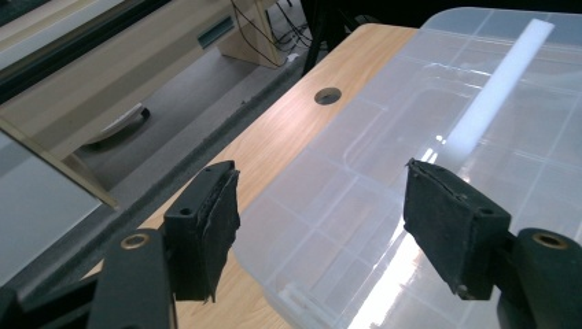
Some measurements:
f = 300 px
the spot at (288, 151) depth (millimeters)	475
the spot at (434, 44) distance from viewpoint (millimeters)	523
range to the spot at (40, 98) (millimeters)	1068
